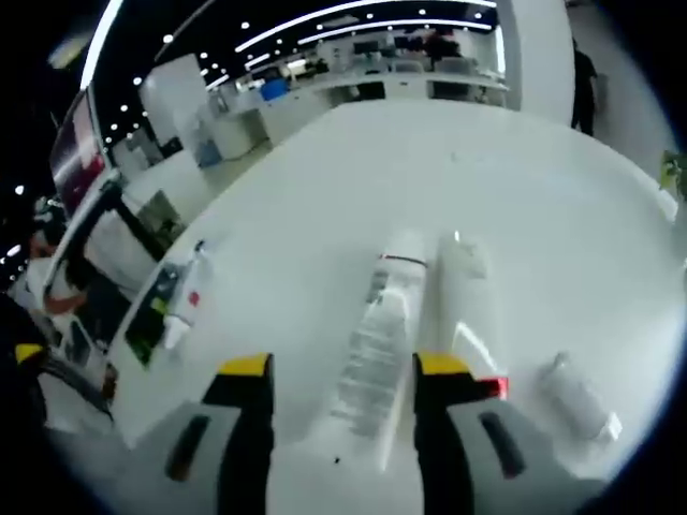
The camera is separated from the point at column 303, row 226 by 10.5 inches.
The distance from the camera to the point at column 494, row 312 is 4.6 inches.
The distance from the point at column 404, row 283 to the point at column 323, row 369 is 3.4 inches.
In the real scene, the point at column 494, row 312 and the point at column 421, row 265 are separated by 2.6 inches, point to point.
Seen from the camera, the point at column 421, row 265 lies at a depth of 6.4 inches.
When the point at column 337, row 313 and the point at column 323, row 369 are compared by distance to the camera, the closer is the point at column 323, row 369.
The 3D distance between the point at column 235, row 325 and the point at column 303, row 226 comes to 5.5 inches.
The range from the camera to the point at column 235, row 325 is 7.5 inches.
